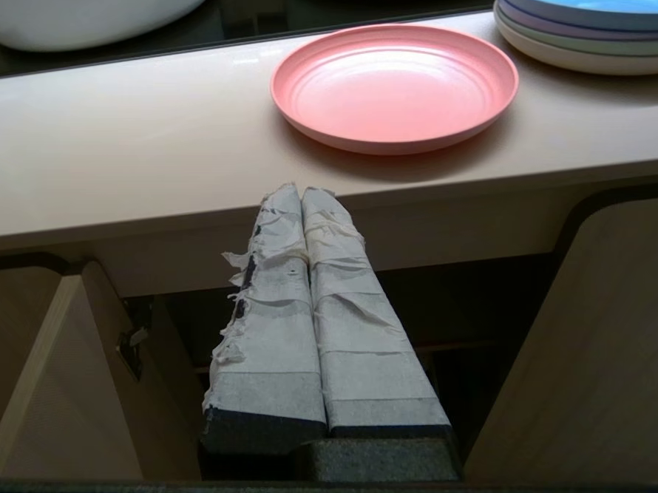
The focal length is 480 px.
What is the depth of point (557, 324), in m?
0.478
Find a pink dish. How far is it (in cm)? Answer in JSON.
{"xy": [393, 85], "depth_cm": 44.2}
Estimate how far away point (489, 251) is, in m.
0.411
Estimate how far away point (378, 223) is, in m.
0.372
